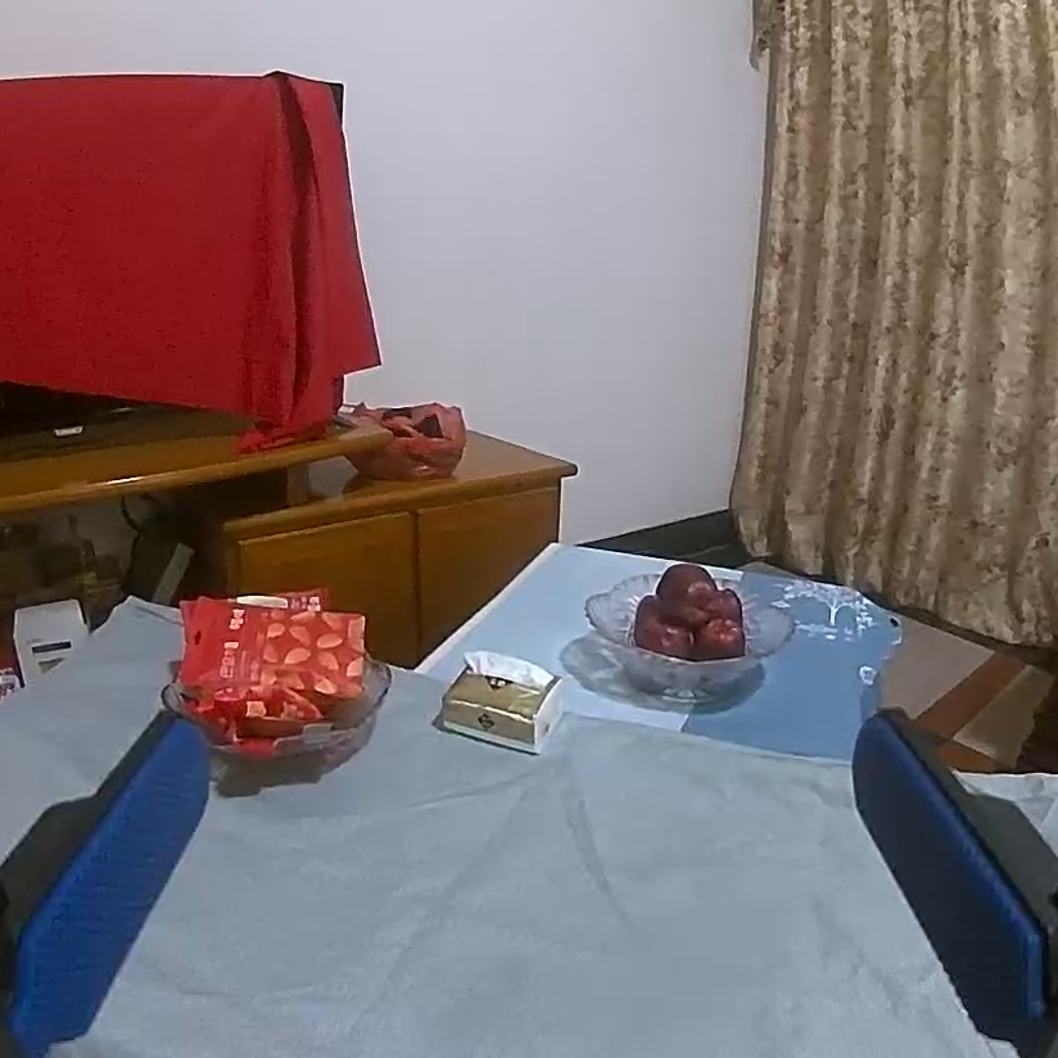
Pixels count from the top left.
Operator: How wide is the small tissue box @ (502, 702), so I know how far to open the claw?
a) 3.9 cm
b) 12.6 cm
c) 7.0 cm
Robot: b
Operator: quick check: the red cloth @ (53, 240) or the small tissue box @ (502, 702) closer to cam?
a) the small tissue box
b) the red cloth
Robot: a
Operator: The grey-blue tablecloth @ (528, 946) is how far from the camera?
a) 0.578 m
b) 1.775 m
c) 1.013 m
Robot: a
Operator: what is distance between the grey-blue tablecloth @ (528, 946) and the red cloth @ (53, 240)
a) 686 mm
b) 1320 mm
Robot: b
